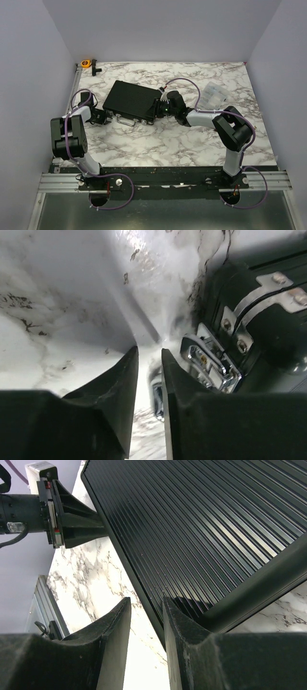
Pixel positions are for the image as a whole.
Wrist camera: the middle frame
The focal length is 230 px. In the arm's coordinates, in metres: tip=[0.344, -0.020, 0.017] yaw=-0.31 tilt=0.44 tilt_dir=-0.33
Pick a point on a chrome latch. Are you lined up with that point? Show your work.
Chrome latch: at (212, 363)
Spot straight below the gripper: (146, 348)
Error right in the picture ≈ 0.025 m
Error up in the picture ≈ 0.017 m (measured parallel to the ground, though from here the point appears below the landing spot)
Picture right, in the arm's axes = (cos(yaw), sin(yaw)) = (cos(-0.31), sin(-0.31)) = (0.952, -0.305)
Picture up, in the arm's axes = (-sin(yaw), cos(yaw)) = (0.305, 0.952)
Move = error right · picture right + error up · picture up = 0.025 · (0.952, -0.305) + 0.017 · (0.305, 0.952) = (0.029, 0.009) m
Target = tip + move = (0.344, -0.020) + (0.029, 0.009) = (0.373, -0.011) m
Length of the move = √(0.029² + 0.009²) = 0.030 m
Lined up (within 0.02 m)? 0.030 ≥ 0.02, so no
